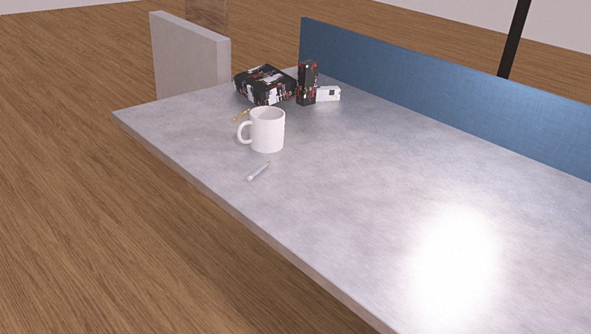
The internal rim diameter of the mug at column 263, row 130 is 8 centimeters.
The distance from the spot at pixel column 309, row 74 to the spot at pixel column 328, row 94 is 11 centimeters.
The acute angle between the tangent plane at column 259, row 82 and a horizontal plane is 10°.
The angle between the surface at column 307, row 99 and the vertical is 0°.
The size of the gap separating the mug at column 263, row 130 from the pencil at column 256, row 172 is 5 centimeters.
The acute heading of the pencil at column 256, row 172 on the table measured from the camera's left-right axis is 62°.
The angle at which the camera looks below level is 31°.
